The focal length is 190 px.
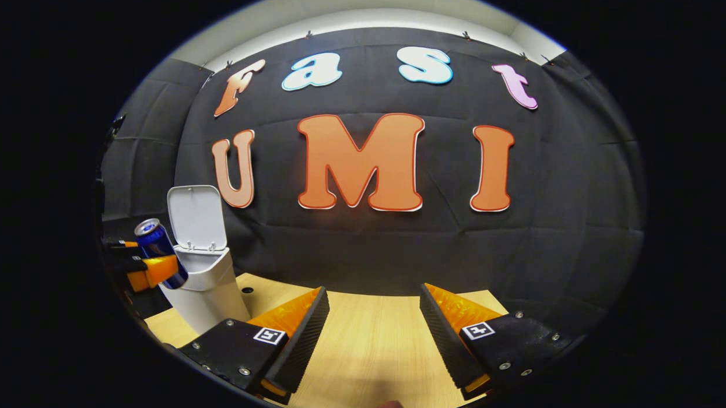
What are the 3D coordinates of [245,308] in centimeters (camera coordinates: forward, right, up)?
(37.0, -33.4, -32.8)

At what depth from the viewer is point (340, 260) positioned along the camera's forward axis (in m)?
0.56

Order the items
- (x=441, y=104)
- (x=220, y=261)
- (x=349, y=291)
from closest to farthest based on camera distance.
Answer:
(x=220, y=261) → (x=441, y=104) → (x=349, y=291)

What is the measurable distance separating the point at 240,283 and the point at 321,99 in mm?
835

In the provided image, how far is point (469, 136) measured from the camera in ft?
1.39

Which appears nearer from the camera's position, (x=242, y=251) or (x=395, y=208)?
(x=395, y=208)

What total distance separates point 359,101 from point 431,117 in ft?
0.68

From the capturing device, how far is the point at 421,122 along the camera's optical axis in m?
0.43

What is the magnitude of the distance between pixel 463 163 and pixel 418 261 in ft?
1.15

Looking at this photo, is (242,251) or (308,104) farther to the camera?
(242,251)

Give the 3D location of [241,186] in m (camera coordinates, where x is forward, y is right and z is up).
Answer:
(0.544, -0.417, 0.071)

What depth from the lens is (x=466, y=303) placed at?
3.77 inches

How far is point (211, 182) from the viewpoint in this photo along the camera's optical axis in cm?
58.5

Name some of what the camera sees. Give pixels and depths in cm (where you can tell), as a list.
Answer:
- bin (203, 290)
- can (159, 249)
- desktop (372, 342): 35.3 cm

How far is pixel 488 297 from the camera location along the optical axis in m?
0.48

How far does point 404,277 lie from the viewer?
0.55 metres

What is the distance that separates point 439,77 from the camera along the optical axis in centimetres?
41.6

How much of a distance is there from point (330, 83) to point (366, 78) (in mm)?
115
